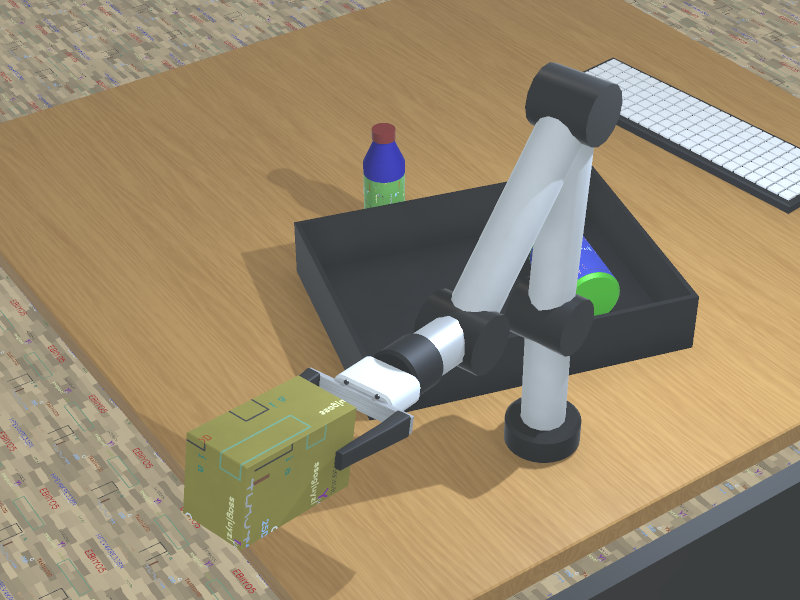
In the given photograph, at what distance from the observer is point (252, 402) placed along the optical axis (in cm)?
131.9

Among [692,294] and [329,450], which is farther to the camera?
[692,294]

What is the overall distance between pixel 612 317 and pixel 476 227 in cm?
30.3

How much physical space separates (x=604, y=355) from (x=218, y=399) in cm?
44.6

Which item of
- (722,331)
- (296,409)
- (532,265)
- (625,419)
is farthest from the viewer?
(722,331)

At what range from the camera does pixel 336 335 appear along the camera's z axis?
1.858 m

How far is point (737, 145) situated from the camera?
2.216 metres

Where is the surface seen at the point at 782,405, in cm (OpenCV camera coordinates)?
(43.1, 11.9, 179.8)

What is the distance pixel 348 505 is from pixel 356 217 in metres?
0.443

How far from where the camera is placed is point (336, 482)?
1351 mm

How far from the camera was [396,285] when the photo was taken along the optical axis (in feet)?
6.492

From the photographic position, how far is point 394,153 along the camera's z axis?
199.2 cm

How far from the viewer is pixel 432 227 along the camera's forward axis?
6.661 feet

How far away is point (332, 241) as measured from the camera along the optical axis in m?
1.992

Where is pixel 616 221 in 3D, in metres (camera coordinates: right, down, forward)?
(0.273, -0.099, 2.008)

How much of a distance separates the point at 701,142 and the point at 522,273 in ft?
1.296

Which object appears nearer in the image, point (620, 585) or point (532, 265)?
point (620, 585)
